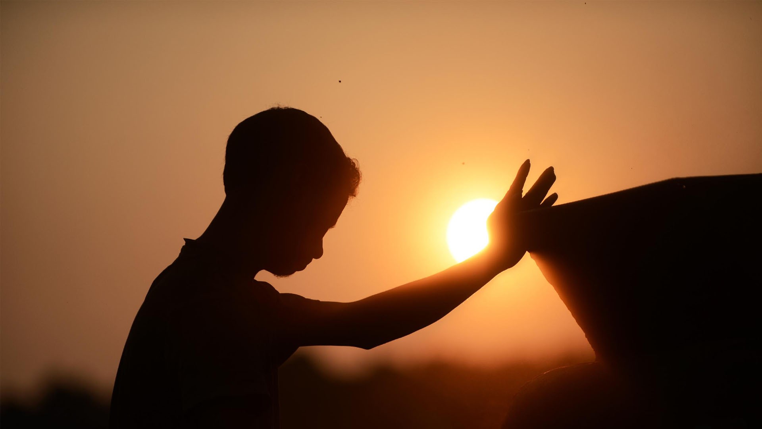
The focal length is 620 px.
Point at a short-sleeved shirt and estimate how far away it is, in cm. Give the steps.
Pixel: (203, 341)
Endpoints: (110, 418), (271, 287)
Size in pixels = √((271 − 110)² + (418 − 287)²) = 208 px
Physical size ≈ 27.0 cm
Distance from the camera = focal length × physical size / size in pixels = 620 × 27.0 / 208 = 80.5 cm
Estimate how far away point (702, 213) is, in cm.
73.8
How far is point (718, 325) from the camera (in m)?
0.741
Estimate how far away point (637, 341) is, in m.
0.774
